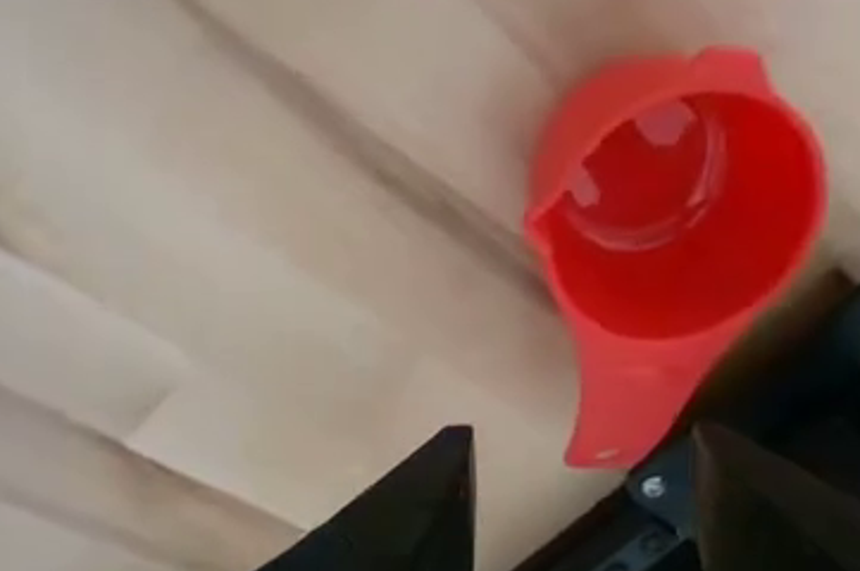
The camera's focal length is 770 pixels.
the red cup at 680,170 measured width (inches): 3.0
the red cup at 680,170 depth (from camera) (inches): 9.0
